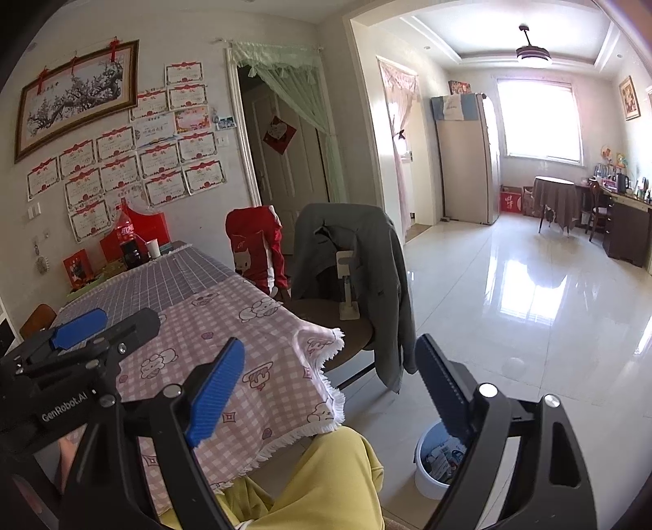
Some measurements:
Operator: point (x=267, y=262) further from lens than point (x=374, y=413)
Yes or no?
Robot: yes
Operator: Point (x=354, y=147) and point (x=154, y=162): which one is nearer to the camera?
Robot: point (x=154, y=162)
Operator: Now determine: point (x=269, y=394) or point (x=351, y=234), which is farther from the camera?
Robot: point (x=351, y=234)
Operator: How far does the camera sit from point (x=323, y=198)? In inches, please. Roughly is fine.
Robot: 95 inches
